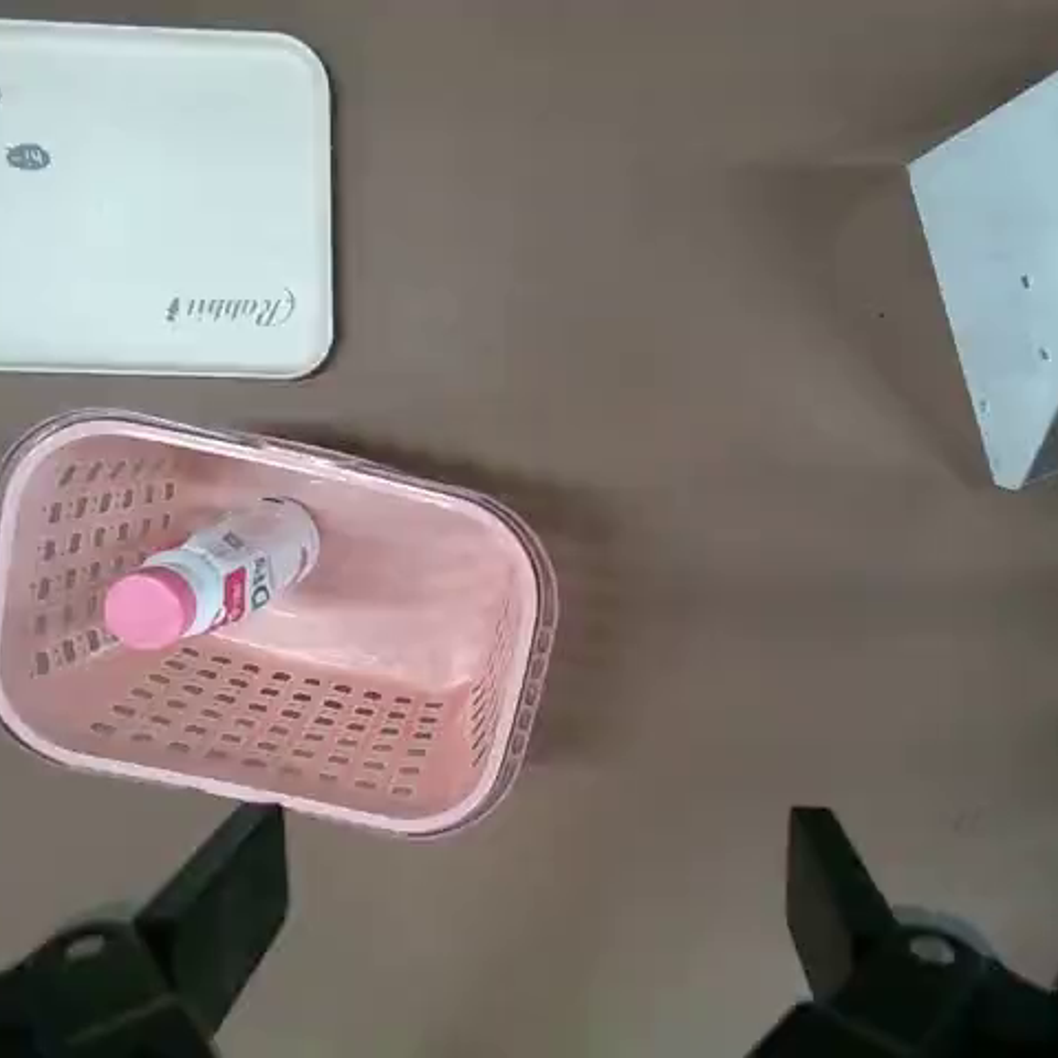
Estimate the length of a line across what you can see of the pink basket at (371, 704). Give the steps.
Actual span: about 20.1 cm
Opposite edges: (224, 795), (296, 445)
Span in the image = sqrt((296 - 224)^2 + (795 - 445)^2) = 357 px
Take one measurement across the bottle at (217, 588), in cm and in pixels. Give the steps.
Actual span: about 5.0 cm
Opposite edges: (190, 537), (234, 619)
Span in the image = sqrt((234 - 190)^2 + (619 - 537)^2) = 93 px
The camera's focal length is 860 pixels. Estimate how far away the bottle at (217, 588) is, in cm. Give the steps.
Depth = focal length * actual span / span in the image = 860 * 5.0 / 93 = 46.2 cm
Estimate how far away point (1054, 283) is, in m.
0.470
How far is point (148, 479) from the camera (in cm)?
55.1
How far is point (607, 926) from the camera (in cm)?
67.8
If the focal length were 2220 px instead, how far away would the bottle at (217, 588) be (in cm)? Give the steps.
Depth = focal length * actual span / span in the image = 2220 * 5.0 / 93 = 119.4 cm
